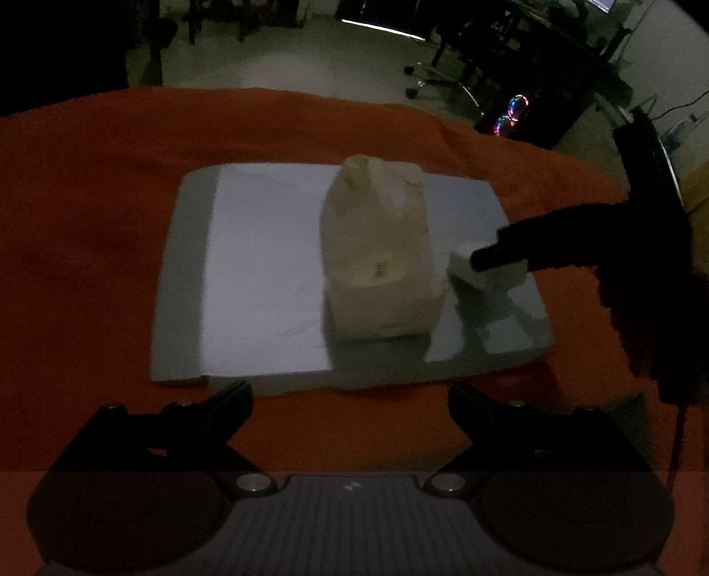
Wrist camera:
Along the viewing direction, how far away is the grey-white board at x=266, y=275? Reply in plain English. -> About 11.2 inches.
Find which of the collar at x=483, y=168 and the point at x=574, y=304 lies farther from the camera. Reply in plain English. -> I'd need a view that shows the collar, and this one doesn't.
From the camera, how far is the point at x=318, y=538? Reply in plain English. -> 1.7 inches.
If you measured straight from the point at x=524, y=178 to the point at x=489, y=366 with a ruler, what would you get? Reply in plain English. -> Around 15.0 inches.
